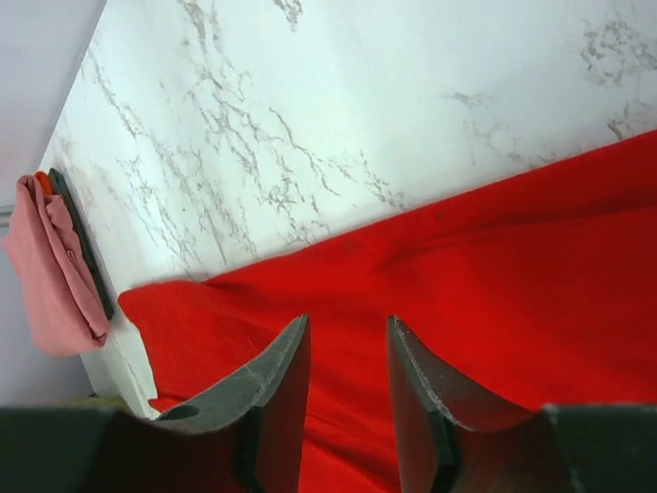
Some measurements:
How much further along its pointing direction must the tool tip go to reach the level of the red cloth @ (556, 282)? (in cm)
2.0 centimetres

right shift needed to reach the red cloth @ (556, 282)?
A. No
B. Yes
B

